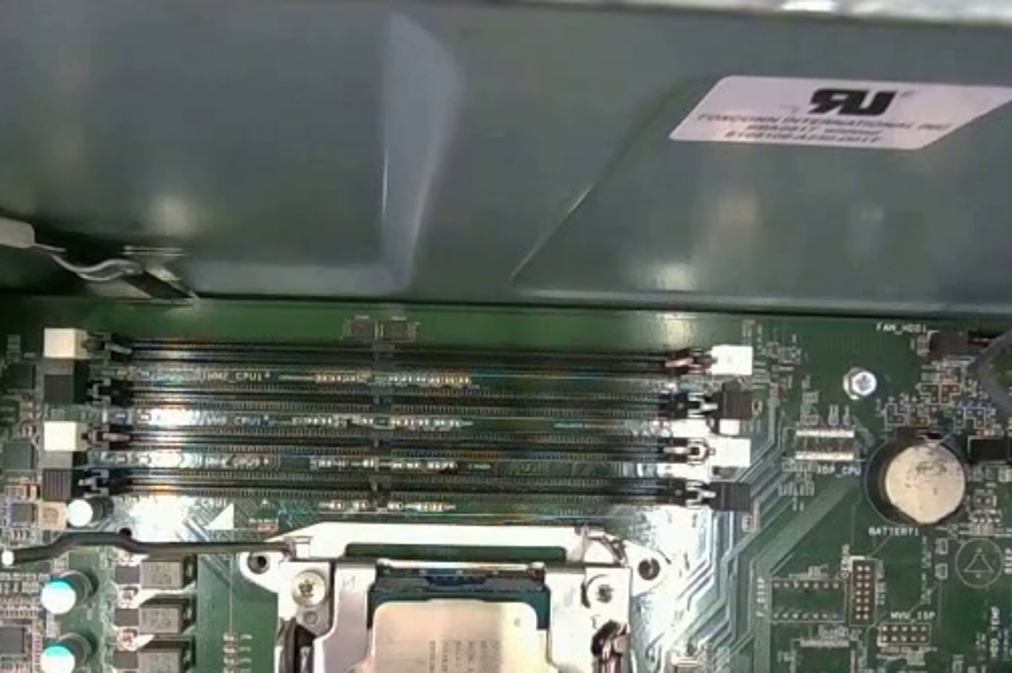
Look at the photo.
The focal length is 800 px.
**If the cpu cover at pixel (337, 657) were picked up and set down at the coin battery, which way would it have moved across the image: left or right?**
Right.

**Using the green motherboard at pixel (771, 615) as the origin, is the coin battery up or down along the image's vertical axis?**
Up.

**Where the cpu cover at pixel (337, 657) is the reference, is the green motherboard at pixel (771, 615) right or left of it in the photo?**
Right.

